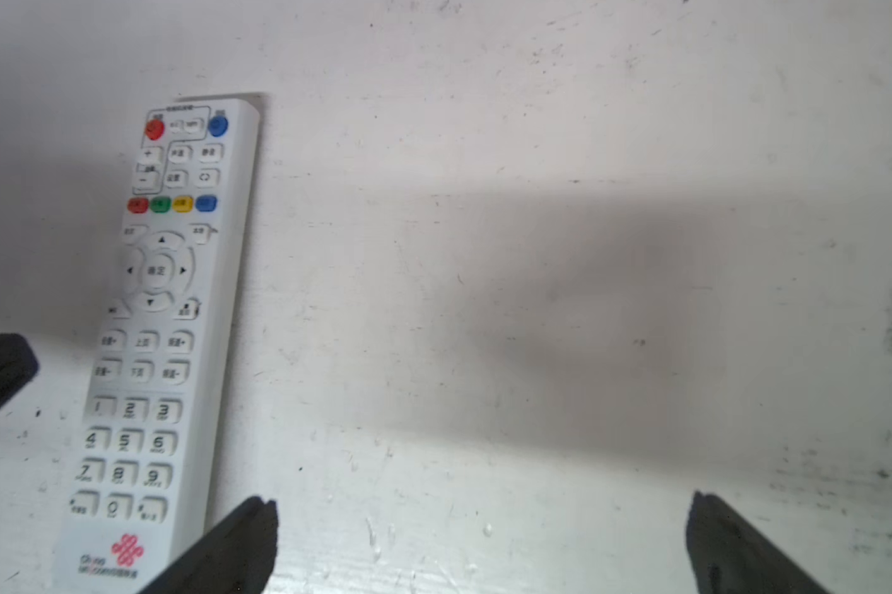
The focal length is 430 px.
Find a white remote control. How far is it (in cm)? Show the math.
Position in the image: (138, 476)
Opposite edges: (99, 336), (226, 354)
Size in pixels = sqrt((226 - 99)**2 + (354 - 336)**2) = 128 px
Actual size ~ 5.1 cm
Depth = focal length * actual size / size in pixels = 430 * 5.1 / 128 = 17.1 cm
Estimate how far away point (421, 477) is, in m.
0.160
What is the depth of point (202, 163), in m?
0.180
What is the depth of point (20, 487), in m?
0.186
